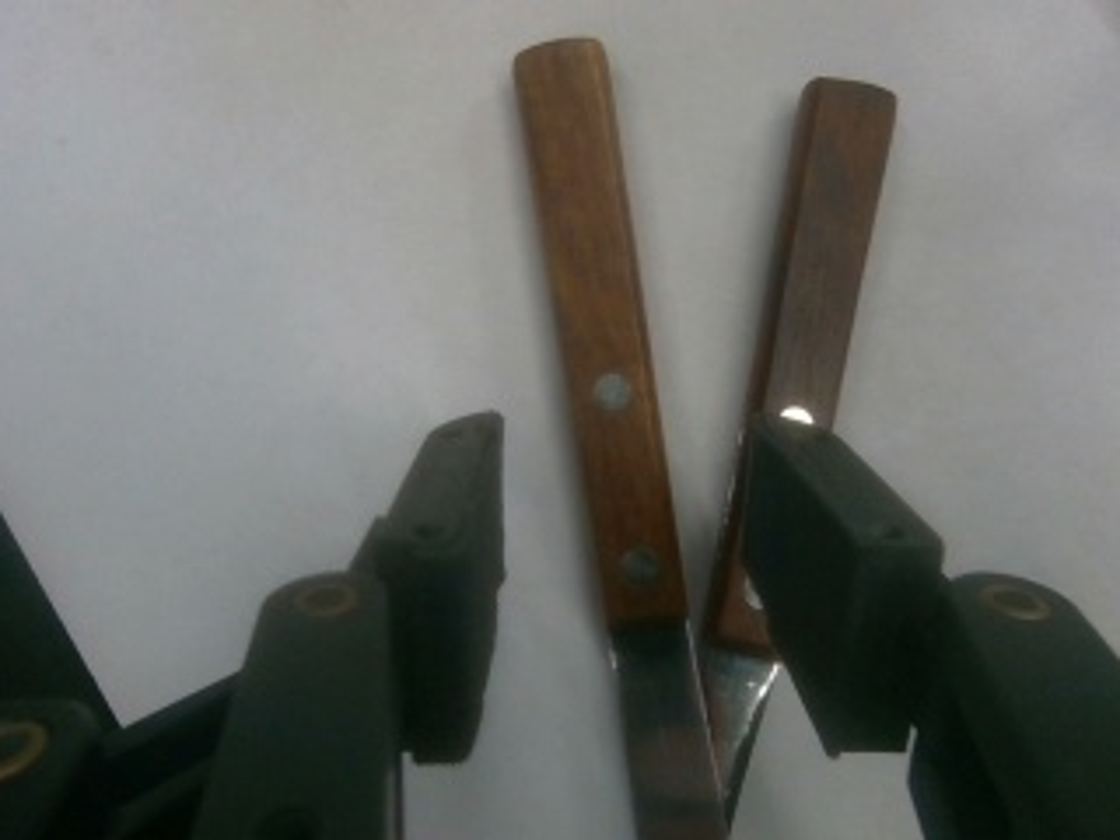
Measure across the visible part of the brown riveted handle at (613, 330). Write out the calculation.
Physical span ~ 1.4 cm
Opposite edges: (563, 338), (646, 325)
Span in pixels = sqrt((646 - 563)**2 + (338 - 325)**2) = 84 px
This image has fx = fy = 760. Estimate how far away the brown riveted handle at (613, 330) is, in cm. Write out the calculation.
Distance from the camera = focal length * physical span / span in pixels = 760 * 1.4 / 84 = 12.7 cm
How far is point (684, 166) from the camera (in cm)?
13.7
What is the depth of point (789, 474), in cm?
8.3
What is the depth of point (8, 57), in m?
0.135
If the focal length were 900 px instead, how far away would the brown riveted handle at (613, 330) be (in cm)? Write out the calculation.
Distance from the camera = focal length * physical span / span in pixels = 900 * 1.4 / 84 = 15.0 cm
